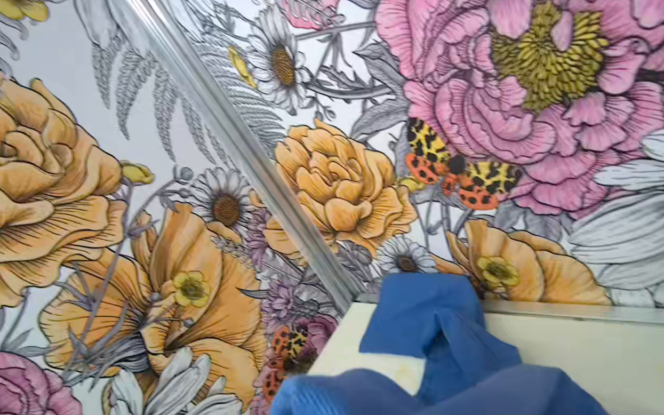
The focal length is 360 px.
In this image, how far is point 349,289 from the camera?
789 mm

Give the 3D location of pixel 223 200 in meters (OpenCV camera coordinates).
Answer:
(-0.191, -0.005, 0.661)

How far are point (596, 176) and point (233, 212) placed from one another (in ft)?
1.797

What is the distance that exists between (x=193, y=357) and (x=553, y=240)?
569mm

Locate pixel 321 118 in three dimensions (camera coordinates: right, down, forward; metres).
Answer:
(-0.013, -0.118, 0.562)

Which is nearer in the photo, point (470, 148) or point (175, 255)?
point (470, 148)

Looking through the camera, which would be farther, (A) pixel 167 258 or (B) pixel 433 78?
(A) pixel 167 258

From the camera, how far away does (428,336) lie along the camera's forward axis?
492mm

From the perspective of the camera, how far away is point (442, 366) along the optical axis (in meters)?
0.476

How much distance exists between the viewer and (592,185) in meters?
0.379

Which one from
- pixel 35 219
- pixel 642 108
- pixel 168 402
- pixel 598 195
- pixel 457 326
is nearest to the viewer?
pixel 642 108

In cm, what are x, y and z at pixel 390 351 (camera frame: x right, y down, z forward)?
(9.8, 23.0, 57.2)

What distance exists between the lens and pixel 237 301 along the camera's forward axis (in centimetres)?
64.8

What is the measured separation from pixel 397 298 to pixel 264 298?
0.254 metres

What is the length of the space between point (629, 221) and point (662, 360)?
0.144m

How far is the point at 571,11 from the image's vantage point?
0.320m

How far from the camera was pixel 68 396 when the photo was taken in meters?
0.481

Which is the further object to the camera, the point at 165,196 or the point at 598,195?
the point at 165,196

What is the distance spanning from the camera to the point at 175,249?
59.6cm

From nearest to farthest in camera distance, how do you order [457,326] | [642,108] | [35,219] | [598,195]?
[642,108], [598,195], [457,326], [35,219]

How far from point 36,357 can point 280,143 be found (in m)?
0.446

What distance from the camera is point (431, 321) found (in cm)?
48.8

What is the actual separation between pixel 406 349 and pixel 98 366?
0.456 meters
